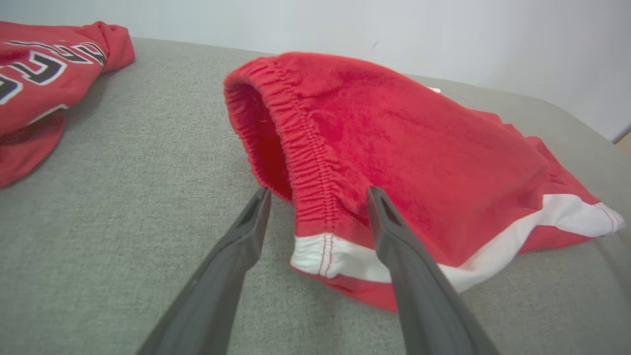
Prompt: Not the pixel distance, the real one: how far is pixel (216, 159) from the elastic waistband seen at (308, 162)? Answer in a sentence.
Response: Taking depth into account, pixel (216, 159) and the elastic waistband seen at (308, 162) are 9.6 centimetres apart.

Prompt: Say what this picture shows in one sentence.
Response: A dark two-finger gripper is positioned over a red garment with a white stripe and a gathered elastic edge, lying on a grey surface with another red fabric item at the left.

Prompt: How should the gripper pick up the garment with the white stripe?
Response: Pinch a fold of the gathered elastic edge between the fingers and lift slowly so the fabric doesn't slip.

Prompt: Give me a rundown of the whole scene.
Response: A red garment with a white stripe lies crumpled on a grey surface, its elastic opening facing the gripper's two dark fingers. At the left edge there's another piece of red fabric with black and white lettering. A plain pale wall or panel is behind the surface.

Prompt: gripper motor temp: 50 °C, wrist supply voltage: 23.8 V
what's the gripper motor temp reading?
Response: 50 °C

